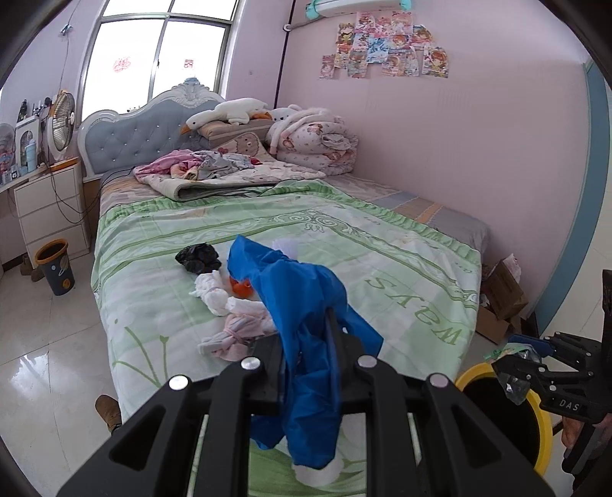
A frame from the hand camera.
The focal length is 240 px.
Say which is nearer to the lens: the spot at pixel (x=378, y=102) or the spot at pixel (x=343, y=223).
the spot at pixel (x=343, y=223)

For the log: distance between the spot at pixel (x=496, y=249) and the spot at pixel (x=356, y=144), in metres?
Somewhere around 1.37 m.

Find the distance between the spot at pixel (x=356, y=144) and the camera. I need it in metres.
1.76 m, roughly.

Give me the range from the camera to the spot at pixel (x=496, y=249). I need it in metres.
Approximately 1.25 m.

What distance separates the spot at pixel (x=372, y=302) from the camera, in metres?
I'd estimate 0.40 m.

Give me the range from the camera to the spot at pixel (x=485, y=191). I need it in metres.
About 1.21 m.

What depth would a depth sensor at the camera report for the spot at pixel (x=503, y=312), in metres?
I'd estimate 1.03 m.

